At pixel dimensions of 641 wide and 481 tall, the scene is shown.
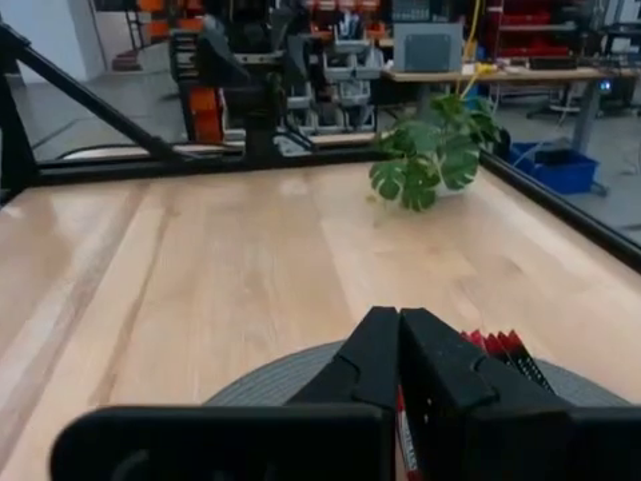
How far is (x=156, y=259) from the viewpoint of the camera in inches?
18.96

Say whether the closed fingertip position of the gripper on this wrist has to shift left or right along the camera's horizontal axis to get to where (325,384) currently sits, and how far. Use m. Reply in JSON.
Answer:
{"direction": "left", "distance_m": 0.019}

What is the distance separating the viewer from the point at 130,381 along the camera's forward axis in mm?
323

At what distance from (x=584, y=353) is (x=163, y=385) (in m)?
0.318

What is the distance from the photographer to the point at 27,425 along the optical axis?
29.3 cm

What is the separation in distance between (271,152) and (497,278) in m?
0.438

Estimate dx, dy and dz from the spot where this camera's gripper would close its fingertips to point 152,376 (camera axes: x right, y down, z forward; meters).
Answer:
(-0.142, 0.081, 0.218)

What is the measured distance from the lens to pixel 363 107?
229.2cm

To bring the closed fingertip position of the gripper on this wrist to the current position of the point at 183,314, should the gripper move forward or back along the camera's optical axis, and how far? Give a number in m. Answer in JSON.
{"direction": "forward", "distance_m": 0.284}

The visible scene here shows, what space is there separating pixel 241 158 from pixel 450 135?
1.138 feet

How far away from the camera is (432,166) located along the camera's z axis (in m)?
0.533

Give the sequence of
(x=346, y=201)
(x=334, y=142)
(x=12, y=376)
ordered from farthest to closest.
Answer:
1. (x=334, y=142)
2. (x=346, y=201)
3. (x=12, y=376)

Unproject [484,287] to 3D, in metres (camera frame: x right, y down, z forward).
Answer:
(0.158, 0.046, 0.405)

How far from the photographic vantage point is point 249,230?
536 millimetres

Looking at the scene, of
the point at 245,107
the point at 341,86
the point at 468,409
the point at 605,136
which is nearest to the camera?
the point at 468,409

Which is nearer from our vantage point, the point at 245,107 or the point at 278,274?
the point at 278,274

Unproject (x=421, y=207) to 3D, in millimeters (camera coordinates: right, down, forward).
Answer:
(130, -42, 547)

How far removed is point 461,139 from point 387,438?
56.1 cm

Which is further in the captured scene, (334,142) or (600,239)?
(334,142)

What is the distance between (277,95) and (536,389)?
2.230 ft

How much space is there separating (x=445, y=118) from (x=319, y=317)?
0.349 metres

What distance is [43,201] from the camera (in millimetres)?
639

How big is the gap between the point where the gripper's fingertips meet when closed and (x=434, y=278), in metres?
0.332

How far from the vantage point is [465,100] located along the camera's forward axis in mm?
575

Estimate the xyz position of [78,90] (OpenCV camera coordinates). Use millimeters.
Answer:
(-347, -217, 647)

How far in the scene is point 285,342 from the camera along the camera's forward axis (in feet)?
1.156

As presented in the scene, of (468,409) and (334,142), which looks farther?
(334,142)
